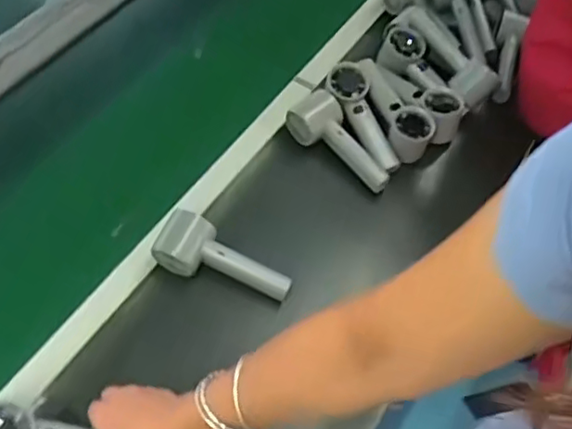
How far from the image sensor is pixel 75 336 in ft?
2.259

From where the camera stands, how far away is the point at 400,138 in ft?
2.618

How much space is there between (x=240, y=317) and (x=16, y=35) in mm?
531

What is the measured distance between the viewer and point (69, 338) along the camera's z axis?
686mm

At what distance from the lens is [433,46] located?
876mm

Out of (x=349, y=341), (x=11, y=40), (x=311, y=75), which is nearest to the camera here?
(x=349, y=341)

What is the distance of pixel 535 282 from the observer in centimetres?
25.7

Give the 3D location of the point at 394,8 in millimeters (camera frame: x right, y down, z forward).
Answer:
(168, -318, 950)

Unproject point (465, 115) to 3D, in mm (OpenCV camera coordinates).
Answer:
(269, -149, 914)

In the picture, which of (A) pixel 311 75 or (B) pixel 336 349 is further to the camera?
(A) pixel 311 75

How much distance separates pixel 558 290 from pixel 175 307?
0.531m

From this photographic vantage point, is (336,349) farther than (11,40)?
No

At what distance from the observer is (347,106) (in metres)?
0.815

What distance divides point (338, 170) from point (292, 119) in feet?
0.298

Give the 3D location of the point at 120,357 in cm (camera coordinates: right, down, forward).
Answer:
(-18.4, 15.9, 69.8)

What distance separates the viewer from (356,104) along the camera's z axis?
81.9 cm

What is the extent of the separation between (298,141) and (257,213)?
11.1cm

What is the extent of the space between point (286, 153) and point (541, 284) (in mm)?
571

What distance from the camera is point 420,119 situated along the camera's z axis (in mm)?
830

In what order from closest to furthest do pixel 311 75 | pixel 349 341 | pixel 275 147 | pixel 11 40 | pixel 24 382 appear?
pixel 349 341 → pixel 24 382 → pixel 275 147 → pixel 11 40 → pixel 311 75

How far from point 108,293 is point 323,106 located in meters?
0.353

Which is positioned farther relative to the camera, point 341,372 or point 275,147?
point 275,147

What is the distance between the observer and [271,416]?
1.505 feet
